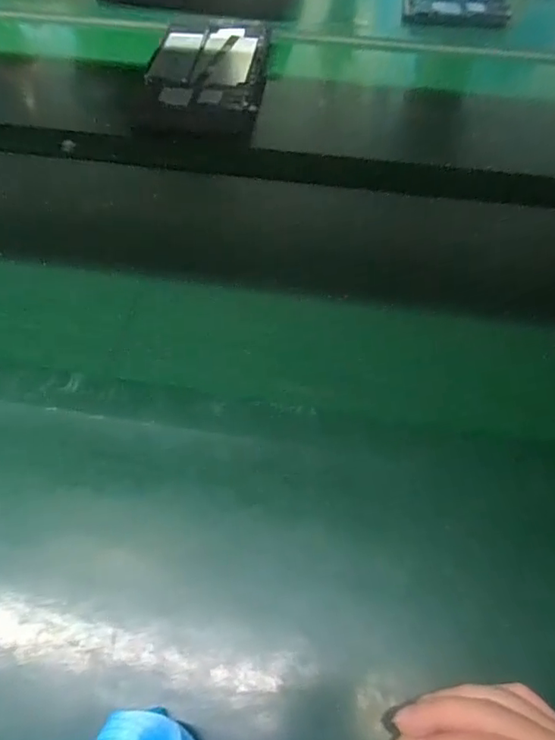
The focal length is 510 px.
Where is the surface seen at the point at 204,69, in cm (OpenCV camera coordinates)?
(-10.2, -41.9, 71.5)

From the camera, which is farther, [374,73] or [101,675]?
[374,73]

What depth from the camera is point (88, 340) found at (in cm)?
46.4

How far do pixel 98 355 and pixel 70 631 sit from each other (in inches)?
8.68

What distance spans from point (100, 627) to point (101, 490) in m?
0.09

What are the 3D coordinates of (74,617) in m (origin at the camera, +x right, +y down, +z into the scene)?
(-0.132, 0.161, 0.334)

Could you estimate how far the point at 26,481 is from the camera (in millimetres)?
385

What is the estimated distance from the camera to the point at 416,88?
4.203ft

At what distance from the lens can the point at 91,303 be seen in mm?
501

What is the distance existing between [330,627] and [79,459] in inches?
8.71

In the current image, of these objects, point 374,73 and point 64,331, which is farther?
point 374,73

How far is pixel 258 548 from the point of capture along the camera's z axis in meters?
0.36

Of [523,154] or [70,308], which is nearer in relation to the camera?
[70,308]

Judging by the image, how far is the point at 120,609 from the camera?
13.36 inches

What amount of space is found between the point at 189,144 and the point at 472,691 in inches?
26.42

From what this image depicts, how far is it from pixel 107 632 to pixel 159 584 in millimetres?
42

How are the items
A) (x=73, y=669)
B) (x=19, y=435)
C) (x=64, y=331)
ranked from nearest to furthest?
(x=73, y=669)
(x=19, y=435)
(x=64, y=331)

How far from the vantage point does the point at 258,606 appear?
34.3 centimetres

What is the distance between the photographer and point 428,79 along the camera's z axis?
1.24 meters

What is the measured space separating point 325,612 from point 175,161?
0.59 meters

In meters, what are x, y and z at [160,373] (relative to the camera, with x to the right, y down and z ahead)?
(-0.101, 0.003, 0.442)

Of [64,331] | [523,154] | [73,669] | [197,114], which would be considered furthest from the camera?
[523,154]

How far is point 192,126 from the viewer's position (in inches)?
26.65
